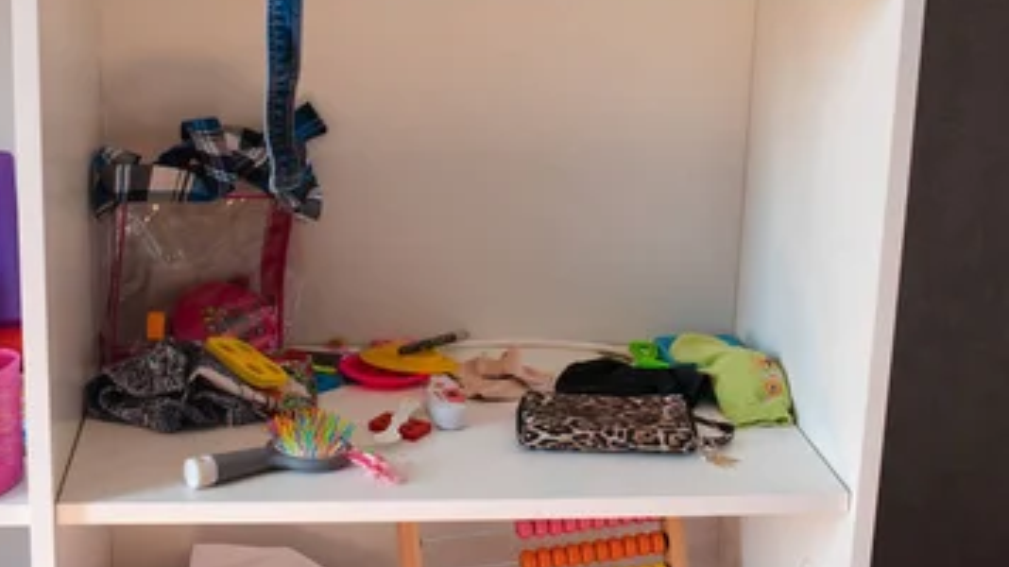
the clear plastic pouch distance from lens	2.73 m.
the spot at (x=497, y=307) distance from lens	2.82 m.
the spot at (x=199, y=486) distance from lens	2.43 m.
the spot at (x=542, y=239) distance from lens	2.81 m.
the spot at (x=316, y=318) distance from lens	2.80 m.
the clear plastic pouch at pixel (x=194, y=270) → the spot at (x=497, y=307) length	0.36 m.
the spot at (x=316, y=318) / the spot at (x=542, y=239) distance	0.28 m.
